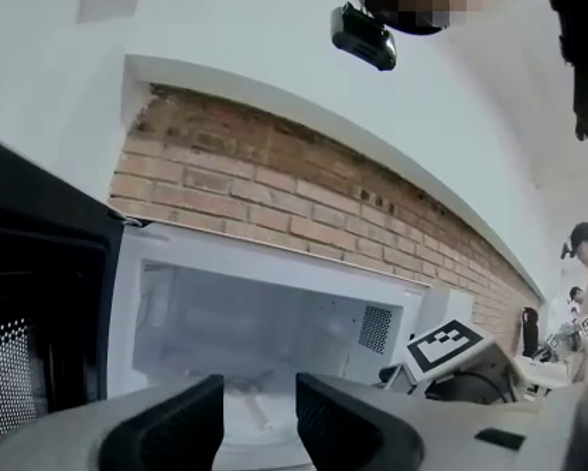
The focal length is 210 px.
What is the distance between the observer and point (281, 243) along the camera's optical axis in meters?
0.576

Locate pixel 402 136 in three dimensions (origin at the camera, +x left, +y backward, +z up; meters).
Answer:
(-0.329, -0.614, 0.303)

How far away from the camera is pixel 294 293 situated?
46.5cm

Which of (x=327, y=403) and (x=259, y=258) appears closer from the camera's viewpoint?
(x=327, y=403)

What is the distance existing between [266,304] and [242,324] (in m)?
0.068

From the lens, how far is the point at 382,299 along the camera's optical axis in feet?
0.718

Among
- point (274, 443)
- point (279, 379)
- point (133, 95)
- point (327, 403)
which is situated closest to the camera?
point (327, 403)

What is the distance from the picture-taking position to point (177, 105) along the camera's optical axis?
1.650ft

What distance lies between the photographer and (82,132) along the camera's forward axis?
10.78 inches

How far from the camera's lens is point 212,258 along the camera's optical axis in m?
0.155

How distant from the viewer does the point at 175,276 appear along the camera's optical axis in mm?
356

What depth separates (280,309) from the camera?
0.451 m

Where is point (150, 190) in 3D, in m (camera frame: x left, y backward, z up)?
(0.343, -0.450, 0.123)

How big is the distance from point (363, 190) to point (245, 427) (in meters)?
0.726

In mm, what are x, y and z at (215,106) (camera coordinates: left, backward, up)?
(209, -549, 375)

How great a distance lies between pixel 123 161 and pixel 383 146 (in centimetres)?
71.1

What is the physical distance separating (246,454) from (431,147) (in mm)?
913

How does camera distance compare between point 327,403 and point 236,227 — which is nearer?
point 327,403

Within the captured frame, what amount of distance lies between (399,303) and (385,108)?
0.595m

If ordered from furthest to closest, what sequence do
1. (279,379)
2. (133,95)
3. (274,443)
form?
(133,95) → (279,379) → (274,443)

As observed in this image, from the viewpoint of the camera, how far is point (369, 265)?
0.700 meters

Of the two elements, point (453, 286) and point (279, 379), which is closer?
point (279, 379)

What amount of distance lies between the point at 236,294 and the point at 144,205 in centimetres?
31.4
